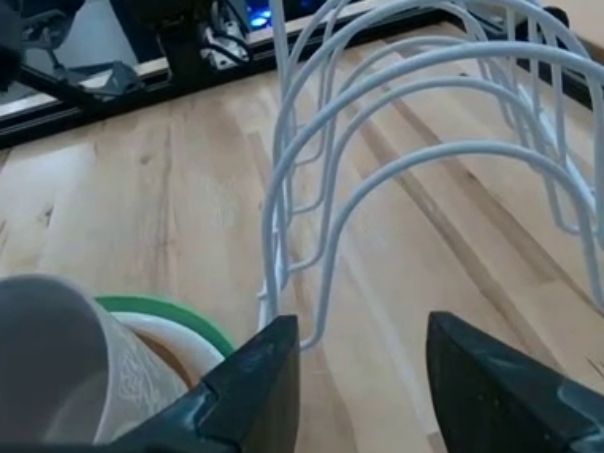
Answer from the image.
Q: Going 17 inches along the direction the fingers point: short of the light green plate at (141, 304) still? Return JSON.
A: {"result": false}
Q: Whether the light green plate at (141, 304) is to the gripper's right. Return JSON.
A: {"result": false}
